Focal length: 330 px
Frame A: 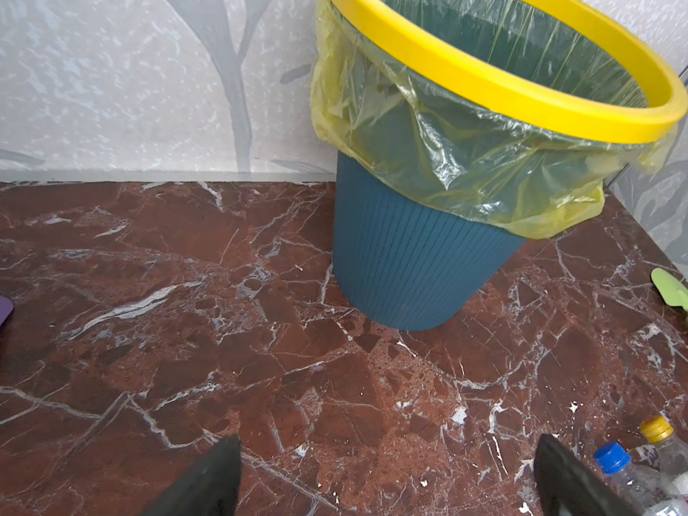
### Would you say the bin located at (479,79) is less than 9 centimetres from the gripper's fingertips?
no

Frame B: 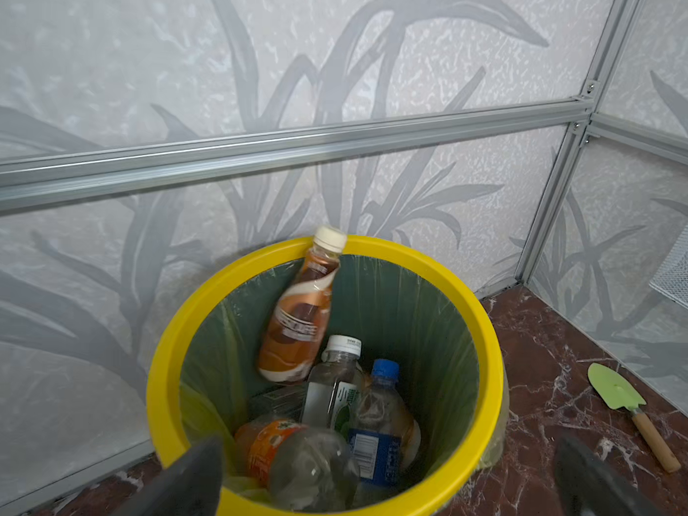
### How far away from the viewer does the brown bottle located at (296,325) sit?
Somewhere near 34.4 centimetres.

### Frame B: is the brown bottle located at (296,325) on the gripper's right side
no

